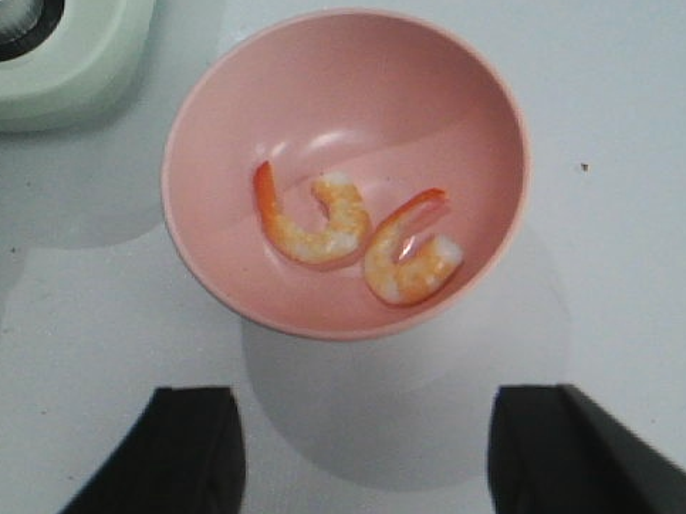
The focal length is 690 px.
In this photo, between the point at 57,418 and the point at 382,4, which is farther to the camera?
the point at 382,4

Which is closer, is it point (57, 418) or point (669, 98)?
point (57, 418)

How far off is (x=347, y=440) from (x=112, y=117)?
7.66 inches

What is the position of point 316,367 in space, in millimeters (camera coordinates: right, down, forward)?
(-11, 46, 291)

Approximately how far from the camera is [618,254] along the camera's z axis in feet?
0.964

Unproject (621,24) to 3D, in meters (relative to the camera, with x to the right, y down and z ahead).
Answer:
(0.135, -0.113, 0.337)

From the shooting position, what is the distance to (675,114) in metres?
0.316

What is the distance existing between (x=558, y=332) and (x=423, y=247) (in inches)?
2.58

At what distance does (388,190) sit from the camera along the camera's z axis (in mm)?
307

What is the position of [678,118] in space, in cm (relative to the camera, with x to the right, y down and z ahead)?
(15.3, -6.3, 31.5)

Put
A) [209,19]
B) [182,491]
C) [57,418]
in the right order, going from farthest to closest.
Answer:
[209,19], [57,418], [182,491]

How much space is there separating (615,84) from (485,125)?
0.090m

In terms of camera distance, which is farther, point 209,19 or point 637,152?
point 209,19

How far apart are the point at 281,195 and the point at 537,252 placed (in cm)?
11.5

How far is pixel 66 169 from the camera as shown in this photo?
1.106ft

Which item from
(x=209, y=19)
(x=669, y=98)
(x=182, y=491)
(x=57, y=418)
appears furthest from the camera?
(x=209, y=19)

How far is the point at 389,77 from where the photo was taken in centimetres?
29.9

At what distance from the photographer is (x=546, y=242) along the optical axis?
11.80 inches

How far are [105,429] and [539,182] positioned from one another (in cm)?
21.3

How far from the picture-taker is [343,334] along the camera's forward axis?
0.785 feet

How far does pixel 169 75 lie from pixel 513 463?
0.303 metres

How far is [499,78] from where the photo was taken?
26.2cm

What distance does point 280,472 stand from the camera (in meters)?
0.275
